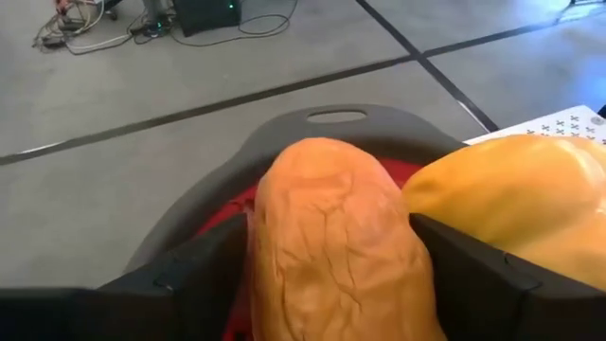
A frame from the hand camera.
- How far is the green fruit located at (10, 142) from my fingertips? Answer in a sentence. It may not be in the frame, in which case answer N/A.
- N/A
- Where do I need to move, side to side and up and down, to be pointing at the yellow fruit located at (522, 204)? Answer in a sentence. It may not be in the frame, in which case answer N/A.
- Slide 0.051 m right and 0.018 m up.
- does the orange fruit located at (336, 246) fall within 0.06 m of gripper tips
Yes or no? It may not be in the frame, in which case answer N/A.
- yes
